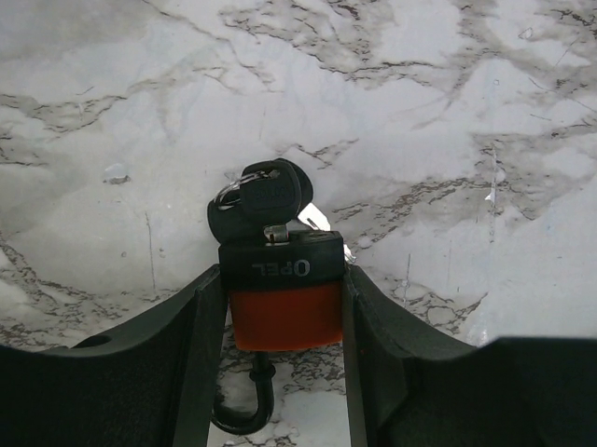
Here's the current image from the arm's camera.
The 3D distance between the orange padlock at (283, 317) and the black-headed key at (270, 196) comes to 0.04 metres.
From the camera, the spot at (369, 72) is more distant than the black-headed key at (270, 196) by 0.02 metres.
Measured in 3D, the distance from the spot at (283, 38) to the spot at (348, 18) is 0.03 metres.
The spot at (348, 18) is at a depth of 0.15 metres.
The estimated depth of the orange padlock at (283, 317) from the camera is 0.13 metres.
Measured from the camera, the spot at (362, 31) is 0.15 metres away.
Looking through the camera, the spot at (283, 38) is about 0.15 metres away.
